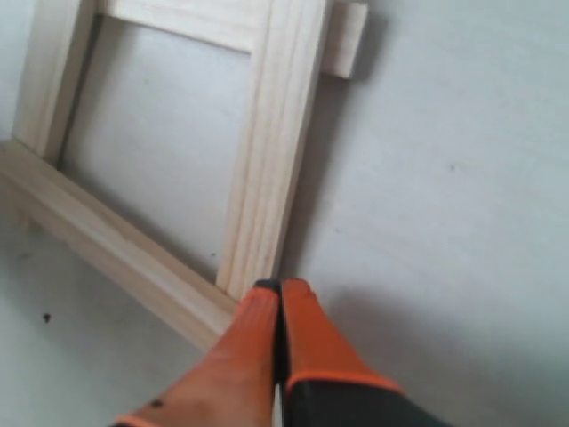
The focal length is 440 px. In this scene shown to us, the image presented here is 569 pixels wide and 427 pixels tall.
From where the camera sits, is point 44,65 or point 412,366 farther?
point 44,65

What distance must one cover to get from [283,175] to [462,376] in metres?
0.074

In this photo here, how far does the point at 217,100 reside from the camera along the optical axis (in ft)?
0.447

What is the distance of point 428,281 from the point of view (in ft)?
0.394

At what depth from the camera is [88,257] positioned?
0.149 meters

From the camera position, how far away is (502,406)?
11.8cm

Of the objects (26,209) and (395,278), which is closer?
(395,278)

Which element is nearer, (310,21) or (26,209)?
(310,21)

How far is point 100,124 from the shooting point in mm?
155

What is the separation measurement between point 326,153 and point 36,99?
0.102 m

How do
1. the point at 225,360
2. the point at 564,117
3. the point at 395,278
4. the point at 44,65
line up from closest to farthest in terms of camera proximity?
the point at 225,360 < the point at 564,117 < the point at 395,278 < the point at 44,65

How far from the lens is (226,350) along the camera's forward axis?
0.081 metres

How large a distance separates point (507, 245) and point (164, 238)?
0.346 ft

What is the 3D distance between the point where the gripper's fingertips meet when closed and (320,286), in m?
0.017

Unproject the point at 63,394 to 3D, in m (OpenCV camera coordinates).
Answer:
(-0.091, 0.082, 0.182)

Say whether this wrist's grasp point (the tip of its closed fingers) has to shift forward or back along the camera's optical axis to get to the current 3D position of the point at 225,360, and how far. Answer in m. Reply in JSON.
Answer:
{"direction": "back", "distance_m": 0.043}

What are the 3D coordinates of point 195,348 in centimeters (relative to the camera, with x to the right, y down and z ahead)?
(-3.0, 5.3, 15.2)

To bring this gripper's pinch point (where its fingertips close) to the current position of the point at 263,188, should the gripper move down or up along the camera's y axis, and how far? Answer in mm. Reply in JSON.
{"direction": "up", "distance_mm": 34}

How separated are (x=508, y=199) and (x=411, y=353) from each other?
50 millimetres

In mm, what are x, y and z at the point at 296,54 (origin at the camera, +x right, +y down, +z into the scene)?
(3, -37, 117)

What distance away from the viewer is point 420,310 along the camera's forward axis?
0.122 meters

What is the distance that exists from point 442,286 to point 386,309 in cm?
1.7

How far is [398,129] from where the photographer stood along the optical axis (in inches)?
4.61

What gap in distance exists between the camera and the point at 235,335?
0.086 m

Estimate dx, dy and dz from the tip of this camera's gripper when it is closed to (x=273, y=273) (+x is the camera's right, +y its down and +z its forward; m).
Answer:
(-0.002, -0.008, 0.011)

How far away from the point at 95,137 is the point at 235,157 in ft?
0.185

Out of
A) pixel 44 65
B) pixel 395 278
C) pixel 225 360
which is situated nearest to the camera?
pixel 225 360
